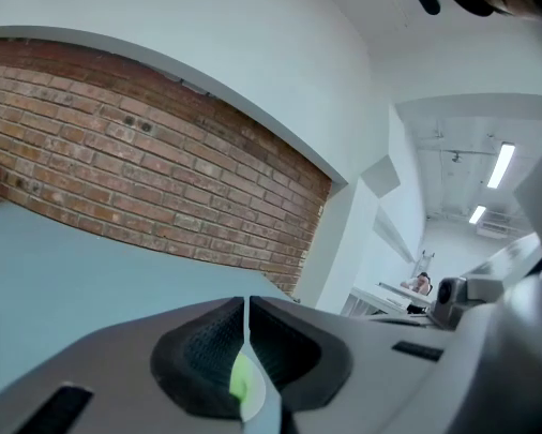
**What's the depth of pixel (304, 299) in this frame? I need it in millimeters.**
955 mm

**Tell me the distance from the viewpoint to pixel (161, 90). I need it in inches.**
17.1 in

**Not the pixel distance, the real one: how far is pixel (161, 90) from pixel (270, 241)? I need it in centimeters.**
84.1 cm

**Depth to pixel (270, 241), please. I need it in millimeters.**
840 mm

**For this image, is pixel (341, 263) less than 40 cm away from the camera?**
no

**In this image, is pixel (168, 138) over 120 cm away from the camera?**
no

